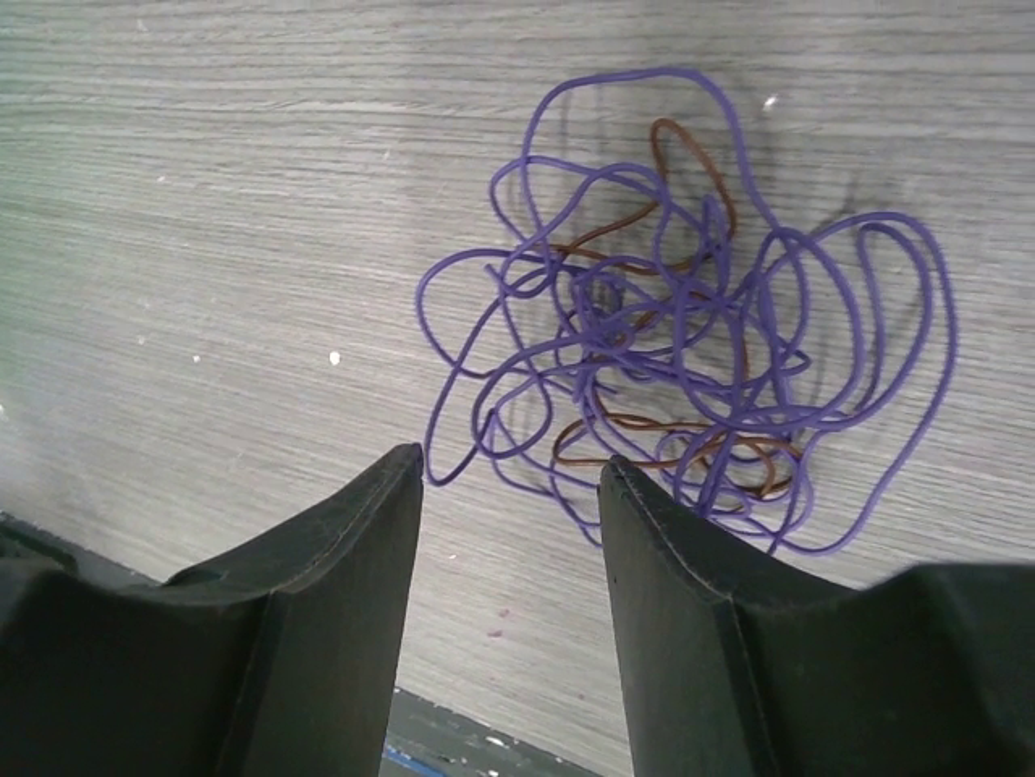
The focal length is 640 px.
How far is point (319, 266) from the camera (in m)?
0.230
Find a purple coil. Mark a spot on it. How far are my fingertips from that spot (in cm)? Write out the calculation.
Where the fingertips would meet: at (508, 464), depth ≈ 14.9 cm
Purple coil: at (599, 352), depth ≈ 19.3 cm
Forward = object depth - fingertip depth = 19.3 - 14.9 = 4.4 cm
Right of the fingertips ≈ 2.7 cm
Down from the fingertips ≈ -2.9 cm
Total distance = sqrt(forward^2 + right^2 + down^2) = sqrt(4.4^2 + 2.7^2 + (-2.9)^2) = 5.9 cm
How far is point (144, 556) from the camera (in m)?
0.384
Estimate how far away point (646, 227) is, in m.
0.177
